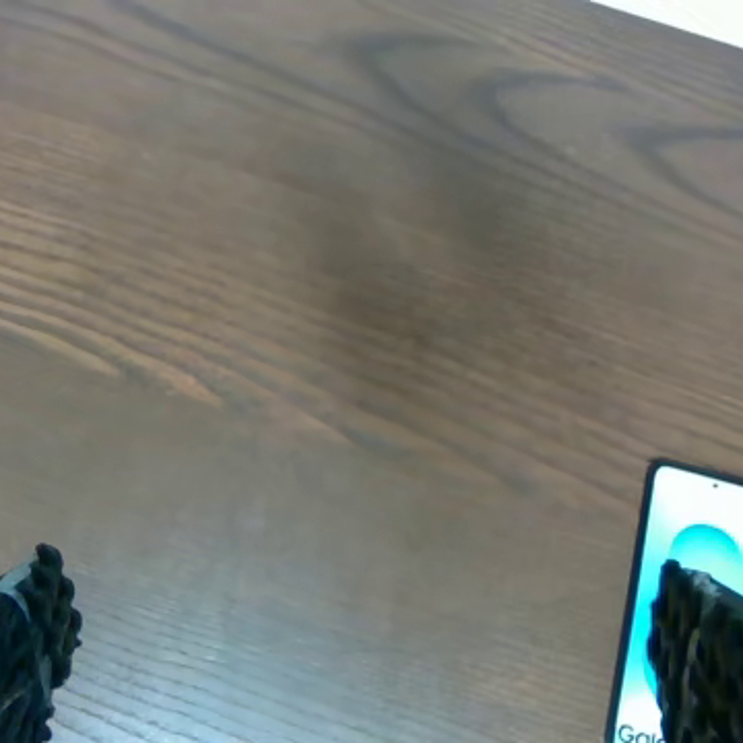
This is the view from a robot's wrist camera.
[request] distance from fingertips to the phone? No need to be exact. Don't use digits.
[reply] Thirteen inches
